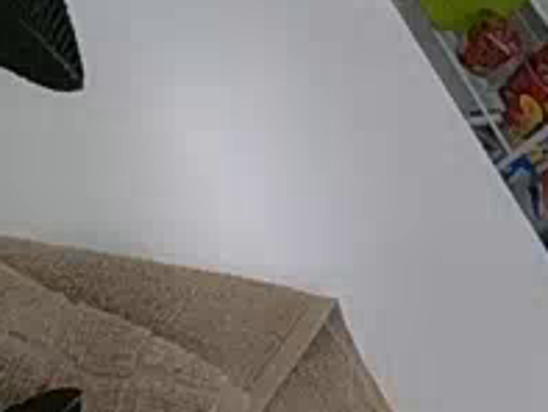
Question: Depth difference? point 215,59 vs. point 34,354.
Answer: Depth difference is 139 millimetres.

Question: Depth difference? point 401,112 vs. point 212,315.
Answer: Depth difference is 164 millimetres.

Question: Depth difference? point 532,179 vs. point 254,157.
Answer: Depth difference is 1086 millimetres.

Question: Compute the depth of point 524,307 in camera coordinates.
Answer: Point 524,307 sits about 360 millimetres away.

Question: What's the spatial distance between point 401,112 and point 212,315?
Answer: I get 224 millimetres.

